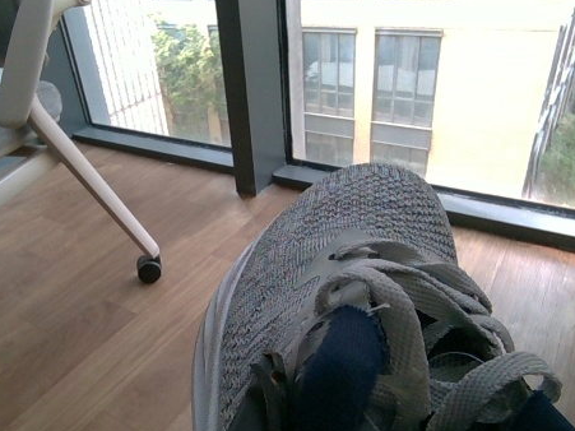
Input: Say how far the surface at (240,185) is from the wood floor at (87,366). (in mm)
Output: 687 millimeters
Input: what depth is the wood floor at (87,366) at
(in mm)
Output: 867 millimeters
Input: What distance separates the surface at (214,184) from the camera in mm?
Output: 1485 millimeters
